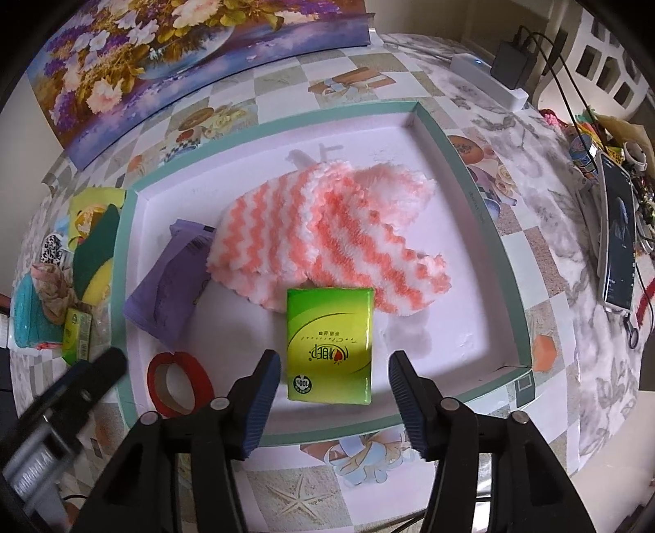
camera depth of pixel (181, 199) (metres): 0.20
more distant of pixel (427, 210) / pixel (311, 435): pixel (427, 210)
camera depth of pixel (289, 272) (metres): 0.15
direct distance pixel (181, 199)–pixel (496, 235) (metres): 0.27
deeper object, pixel (453, 114) vs pixel (496, 235): pixel (453, 114)
pixel (340, 417) camera depth (metres): 0.15
distance pixel (289, 272) to pixel (340, 417) (metres): 0.10
